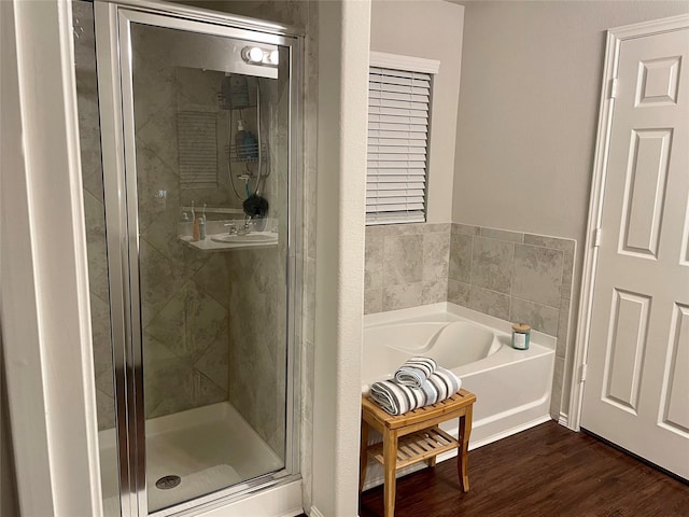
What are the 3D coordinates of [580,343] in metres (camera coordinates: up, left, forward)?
(-0.47, -1.31, 2.82)

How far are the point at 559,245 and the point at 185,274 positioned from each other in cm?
202

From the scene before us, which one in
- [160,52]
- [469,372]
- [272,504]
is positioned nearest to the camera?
[160,52]

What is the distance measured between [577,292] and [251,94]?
203 cm

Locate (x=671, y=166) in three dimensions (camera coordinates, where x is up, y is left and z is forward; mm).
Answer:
(429, -1521, 2373)

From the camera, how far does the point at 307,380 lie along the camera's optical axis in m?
2.13

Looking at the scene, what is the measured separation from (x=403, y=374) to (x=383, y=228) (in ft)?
4.15

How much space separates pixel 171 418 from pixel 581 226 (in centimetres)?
229

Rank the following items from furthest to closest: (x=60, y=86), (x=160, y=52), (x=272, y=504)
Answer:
1. (x=272, y=504)
2. (x=160, y=52)
3. (x=60, y=86)

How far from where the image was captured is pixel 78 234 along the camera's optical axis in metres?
0.41

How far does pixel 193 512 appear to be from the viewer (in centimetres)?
196

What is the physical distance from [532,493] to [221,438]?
1454 millimetres

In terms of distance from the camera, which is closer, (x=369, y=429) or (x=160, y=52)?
(x=160, y=52)

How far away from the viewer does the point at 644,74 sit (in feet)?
8.02

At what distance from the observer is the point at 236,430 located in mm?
2361

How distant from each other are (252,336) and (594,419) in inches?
76.6

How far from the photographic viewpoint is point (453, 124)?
11.5ft

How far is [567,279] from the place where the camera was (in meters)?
2.85

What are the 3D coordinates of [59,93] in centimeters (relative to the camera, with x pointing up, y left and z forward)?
(12, 21, 37)

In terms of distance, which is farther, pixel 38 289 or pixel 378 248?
pixel 378 248

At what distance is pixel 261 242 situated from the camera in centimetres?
216

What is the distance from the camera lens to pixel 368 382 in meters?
2.48

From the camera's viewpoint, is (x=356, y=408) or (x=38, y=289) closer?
(x=38, y=289)
